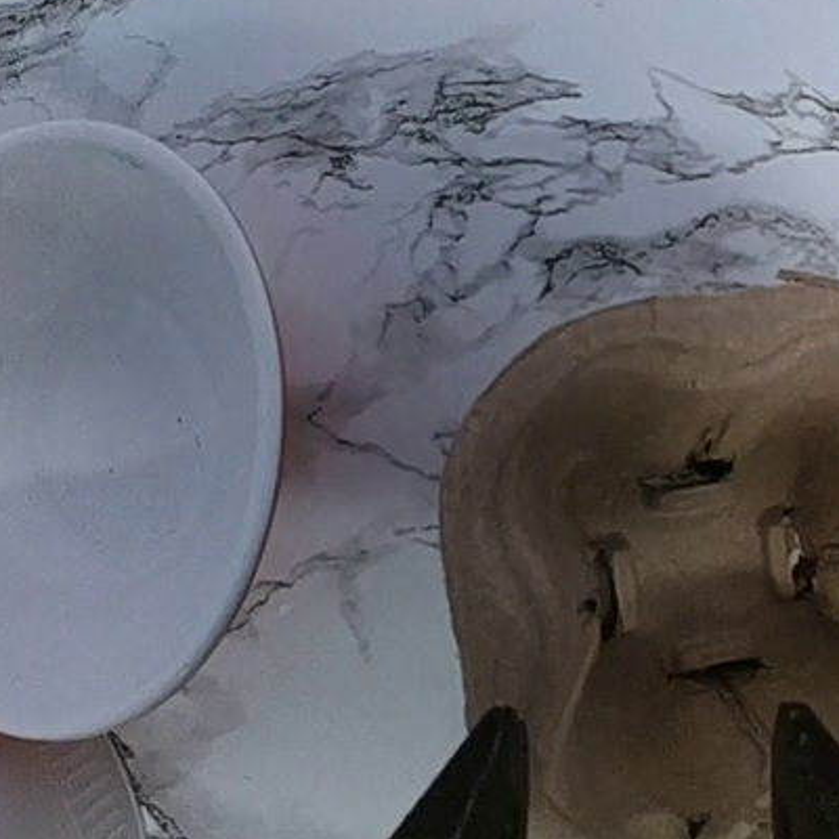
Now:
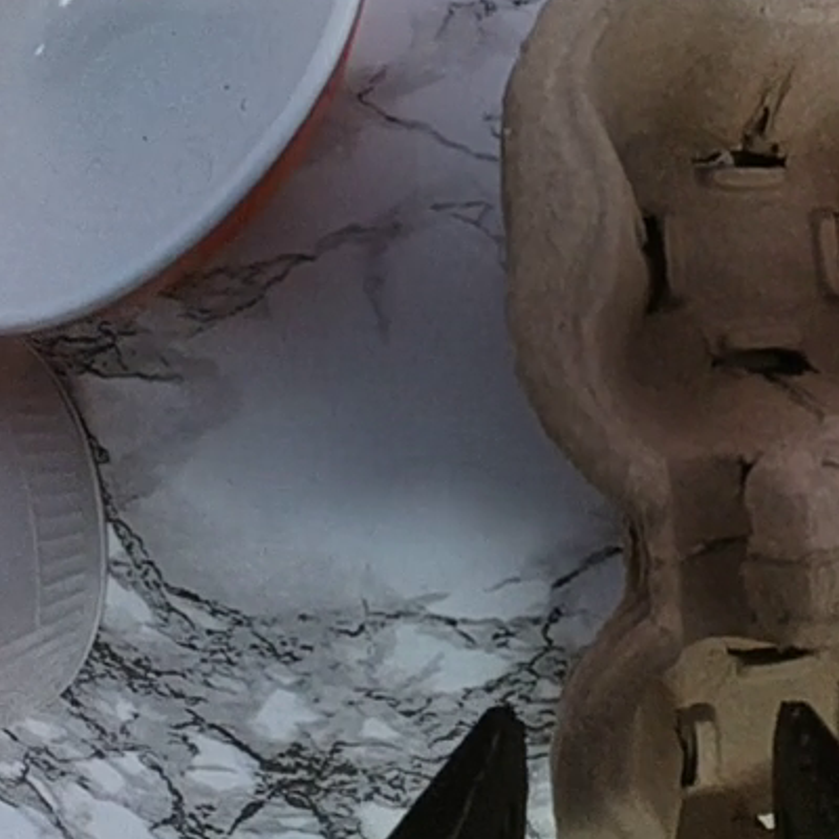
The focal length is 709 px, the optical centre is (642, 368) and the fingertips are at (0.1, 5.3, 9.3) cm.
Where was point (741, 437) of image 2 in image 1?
[691, 790]
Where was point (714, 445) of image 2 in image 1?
[667, 802]
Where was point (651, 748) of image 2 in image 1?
out of view
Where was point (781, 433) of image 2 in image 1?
[727, 786]
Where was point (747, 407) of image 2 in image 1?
[699, 744]
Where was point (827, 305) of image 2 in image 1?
[778, 605]
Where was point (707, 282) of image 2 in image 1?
[659, 606]
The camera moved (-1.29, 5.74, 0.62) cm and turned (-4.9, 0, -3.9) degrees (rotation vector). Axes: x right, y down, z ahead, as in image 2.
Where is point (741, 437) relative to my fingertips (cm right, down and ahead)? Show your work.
Same point in image 1: (691, 790)
Lens distortion: too large to triangulate
Estimated depth: about 11.2 cm
Right of the camera = (x - centre x) * depth / focal length = (741 - 642) * 11.2 / 709 = 1.6 cm
Down from the camera = (y - centre y) * depth / focal length = (437 - 368) * 11.2 / 709 = 1.1 cm
From the fingertips = (right, down, depth) - fingertips = (1.6, 1.1, 11.2) - (0.1, 5.3, 9.3) = (1.5, -4.2, 1.9) cm
Would the fingertips close on that exact spot? no
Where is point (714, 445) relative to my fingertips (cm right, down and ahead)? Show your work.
Same point in image 1: (667, 802)
Lens distortion: too large to triangulate
Estimated depth: about 10.8 cm
Right of the camera = (x - centre x) * depth / focal length = (714 - 642) * 10.8 / 709 = 1.1 cm
Down from the camera = (y - centre y) * depth / focal length = (445 - 368) * 10.8 / 709 = 1.2 cm
From the fingertips = (right, down, depth) - fingertips = (1.1, 1.2, 10.8) - (0.1, 5.3, 9.3) = (1.0, -4.1, 1.5) cm
Would the fingertips close on that exact spot? no
